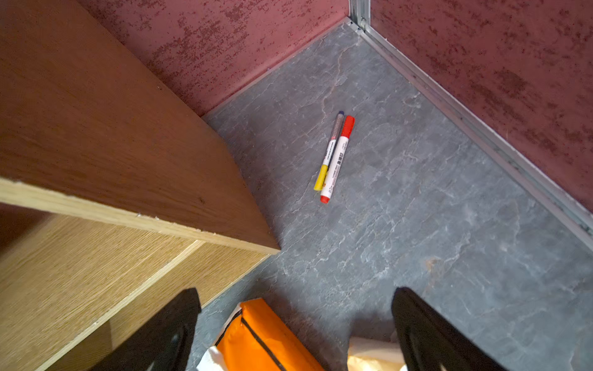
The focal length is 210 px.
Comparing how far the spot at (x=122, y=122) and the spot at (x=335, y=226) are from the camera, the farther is the spot at (x=335, y=226).
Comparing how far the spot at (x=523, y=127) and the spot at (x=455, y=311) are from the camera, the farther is the spot at (x=523, y=127).
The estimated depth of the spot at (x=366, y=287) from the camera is 11 in.
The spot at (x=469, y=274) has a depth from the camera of 10 in.
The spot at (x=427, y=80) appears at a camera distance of 16 in.
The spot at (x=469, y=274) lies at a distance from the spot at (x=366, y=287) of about 5 in.
